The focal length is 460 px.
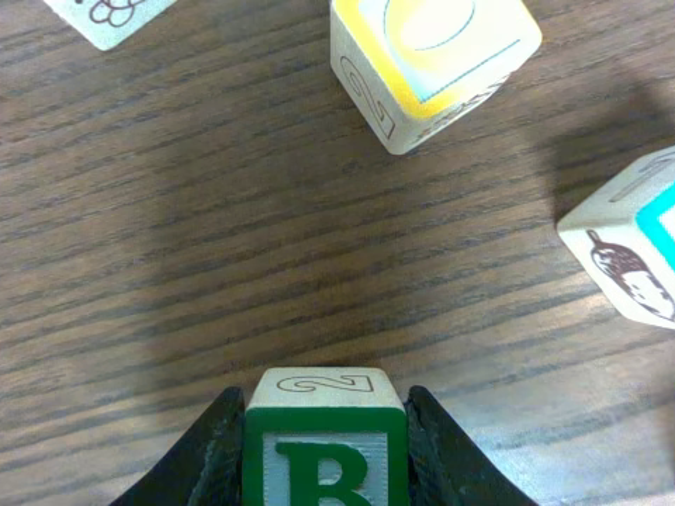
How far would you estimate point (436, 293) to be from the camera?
115 mm

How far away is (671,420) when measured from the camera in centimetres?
11.6

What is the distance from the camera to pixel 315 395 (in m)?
0.085

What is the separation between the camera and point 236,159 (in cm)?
11.5

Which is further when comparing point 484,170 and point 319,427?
point 484,170

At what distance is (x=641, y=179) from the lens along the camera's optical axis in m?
0.099

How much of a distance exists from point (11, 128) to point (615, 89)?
0.154 metres

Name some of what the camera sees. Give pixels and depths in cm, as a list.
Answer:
- yellow block (433,63): 8.6 cm

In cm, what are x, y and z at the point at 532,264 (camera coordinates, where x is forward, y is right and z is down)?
(11.6, 4.8, 0.3)

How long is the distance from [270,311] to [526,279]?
64 millimetres

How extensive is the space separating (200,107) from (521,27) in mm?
75

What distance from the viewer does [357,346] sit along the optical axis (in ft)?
0.376

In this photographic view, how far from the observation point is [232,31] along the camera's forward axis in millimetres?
115

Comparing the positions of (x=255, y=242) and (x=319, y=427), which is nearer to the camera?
(x=319, y=427)

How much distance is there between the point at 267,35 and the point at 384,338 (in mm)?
82

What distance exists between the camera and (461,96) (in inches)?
3.42

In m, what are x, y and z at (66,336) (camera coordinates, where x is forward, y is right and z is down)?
(0.113, -0.069, 0.021)
